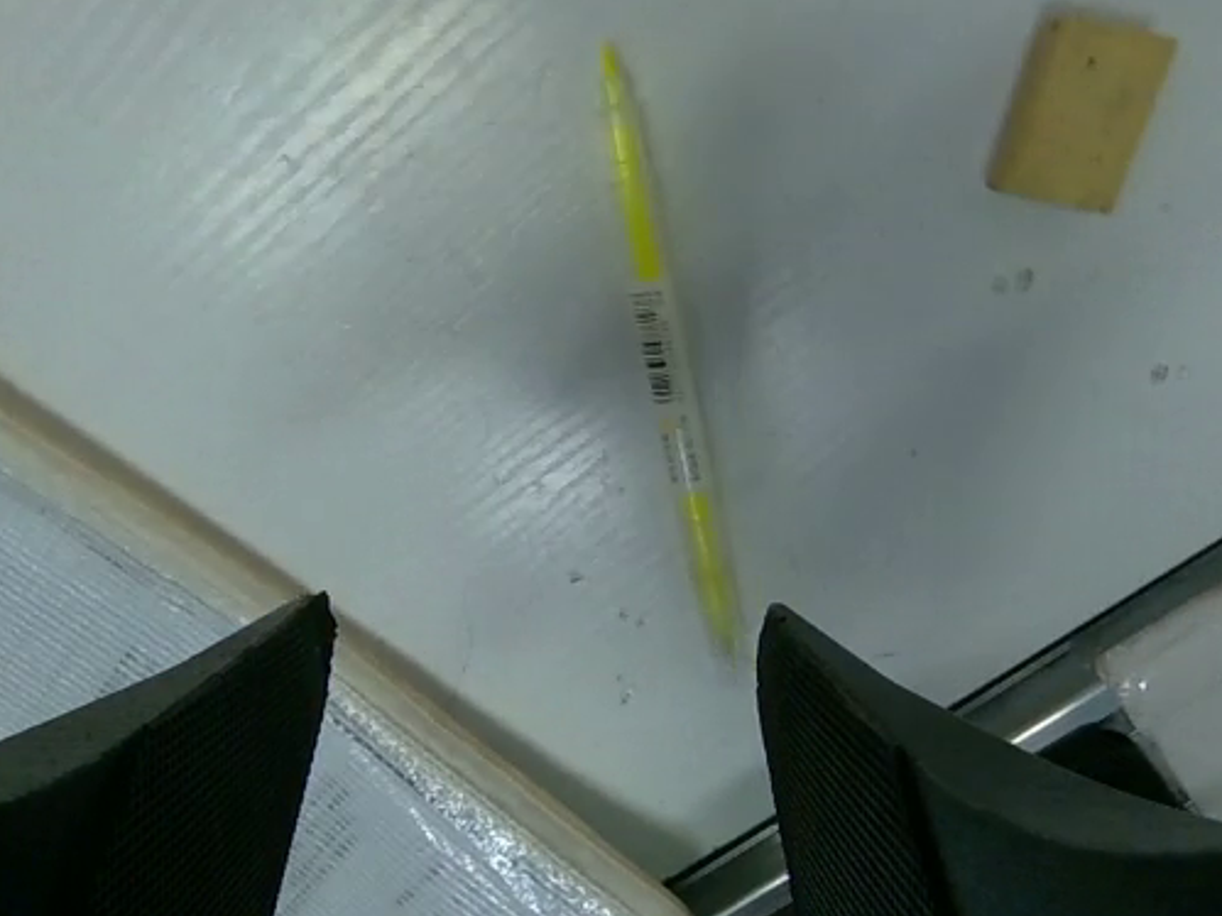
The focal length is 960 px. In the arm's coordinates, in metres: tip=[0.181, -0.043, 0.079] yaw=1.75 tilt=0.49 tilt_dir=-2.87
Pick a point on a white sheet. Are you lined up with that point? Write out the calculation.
White sheet: pixel (18, 620)
Going straight down, the gripper lands at: (571, 452)
Gap right in the picture ≈ -0.137 m
Gap up in the picture ≈ -0.046 m
Picture right, in the arm's axes = (cos(yaw), sin(yaw)) = (cos(1.75), sin(1.75)) = (-0.178, 0.984)
Picture up, in the arm's axes = (-sin(yaw), cos(yaw)) = (-0.984, -0.178)
Move = gap right × picture right + gap up × picture up = -0.137 × (-0.178, 0.984) + (-0.046) × (-0.984, -0.178) = (0.070, -0.127) m
Target = tip + move = (0.181, -0.043) + (0.070, -0.127) = (0.251, -0.170) m
Distance to move = √(0.070² + (-0.127)²) = 0.145 m
Lined up (within 0.02 m)? 0.145 ≥ 0.02, so no
